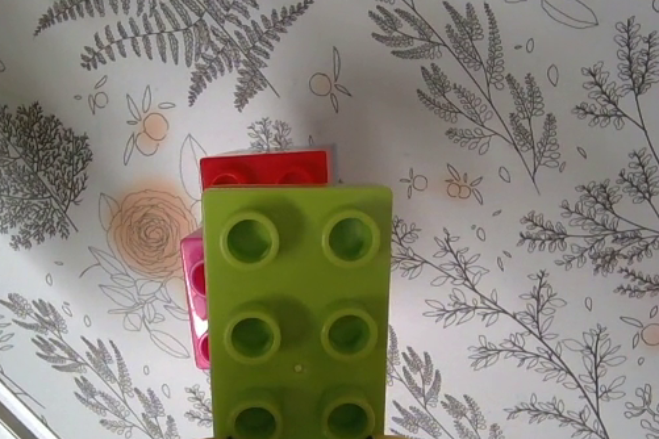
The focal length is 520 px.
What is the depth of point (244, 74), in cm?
19.3
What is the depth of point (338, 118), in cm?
19.3
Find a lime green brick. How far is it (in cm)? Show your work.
Pixel: (297, 256)
Edges: (211, 356), (386, 356)
Size in pixels = 386 - 211 = 175 px
Real size ~ 3.0 cm
Distance = focal length * real size / size in pixels = 520 * 3.0 / 175 = 8.9 cm
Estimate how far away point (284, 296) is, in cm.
8.5
